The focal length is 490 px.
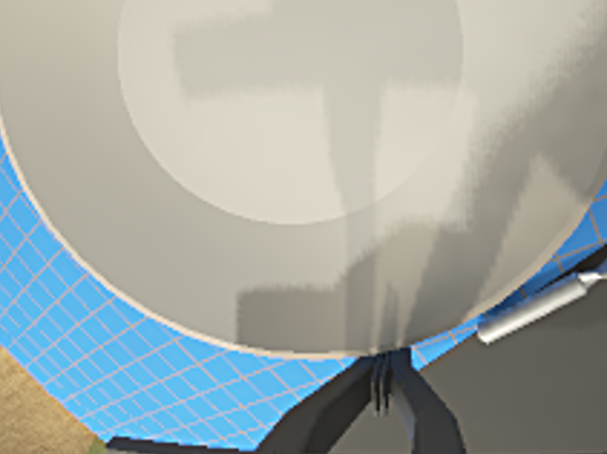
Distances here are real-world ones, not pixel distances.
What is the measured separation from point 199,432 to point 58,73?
187 mm

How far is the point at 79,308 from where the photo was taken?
217mm

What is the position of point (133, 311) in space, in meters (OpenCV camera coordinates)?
(-0.076, 0.034, 0.207)

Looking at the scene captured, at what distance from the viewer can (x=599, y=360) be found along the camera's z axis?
158 mm

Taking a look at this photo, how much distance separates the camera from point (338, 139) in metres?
0.141

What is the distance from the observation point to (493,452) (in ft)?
0.653

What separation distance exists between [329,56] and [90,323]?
0.545ft

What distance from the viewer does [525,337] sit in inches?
6.37

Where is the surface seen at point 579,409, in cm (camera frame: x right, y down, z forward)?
(11.5, 7.6, 17.3)

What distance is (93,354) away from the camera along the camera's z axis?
233mm

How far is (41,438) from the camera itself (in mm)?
2176

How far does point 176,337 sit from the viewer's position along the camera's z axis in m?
0.209

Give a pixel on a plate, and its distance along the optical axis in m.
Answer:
(312, 47), 0.130 m
